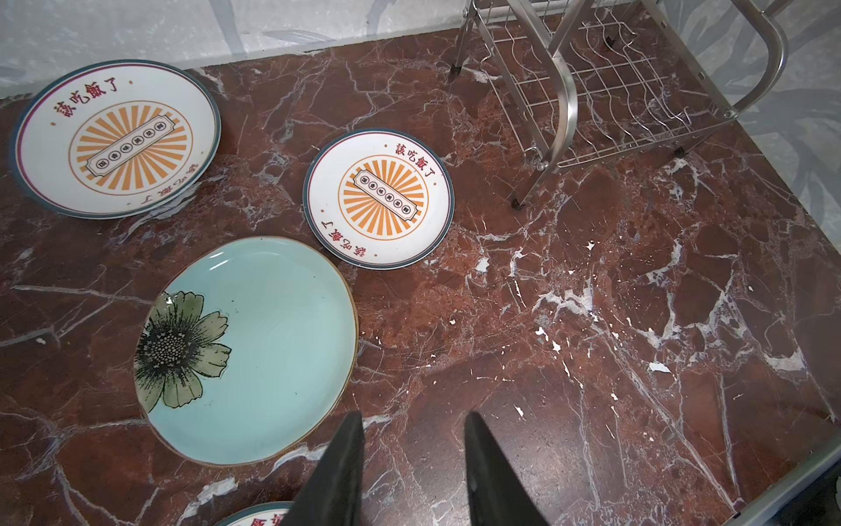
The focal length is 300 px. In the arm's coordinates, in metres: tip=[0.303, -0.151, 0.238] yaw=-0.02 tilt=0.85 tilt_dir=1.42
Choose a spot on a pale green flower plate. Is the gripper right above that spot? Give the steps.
Pale green flower plate: pixel (245, 350)
Spot straight below the gripper: (385, 398)
Gap right in the image ≈ -0.141 m
Gap up in the image ≈ 0.042 m
Image right, in the arm's axes = (cos(yaw), sin(yaw)) = (cos(-0.02), sin(-0.02)) = (1.000, -0.020)
Image up, in the arm's axes = (-sin(yaw), cos(yaw)) = (0.020, 1.000)
Move = gap right * image right + gap up * image up = -0.141 * (1.000, -0.020) + 0.042 * (0.020, 1.000) = (-0.140, 0.045) m
Target = tip + move = (0.303, -0.151) + (-0.140, 0.045) = (0.163, -0.106) m
Length of the move = sqrt((-0.140)^2 + 0.045^2) = 0.147 m
Lined up (within 0.02 m)? 0.147 >= 0.02, so no
